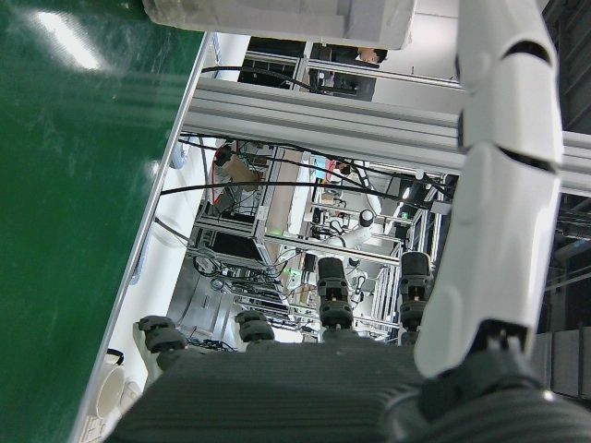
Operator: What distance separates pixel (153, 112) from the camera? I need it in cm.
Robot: From where the picture was taken, pixel (153, 112) is about 29.1cm away.
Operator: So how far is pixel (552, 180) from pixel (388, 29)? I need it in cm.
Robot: Pixel (388, 29) lies at a distance from pixel (552, 180) of about 18.6cm.
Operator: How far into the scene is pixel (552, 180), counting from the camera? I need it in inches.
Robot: The depth of pixel (552, 180) is 3.7in.
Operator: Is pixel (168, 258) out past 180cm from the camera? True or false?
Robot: False
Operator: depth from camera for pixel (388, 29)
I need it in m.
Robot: From the viewpoint of this photo, pixel (388, 29) is 0.248m away.
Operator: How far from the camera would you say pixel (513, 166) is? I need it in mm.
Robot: Measured from the camera, pixel (513, 166) is 94mm away.
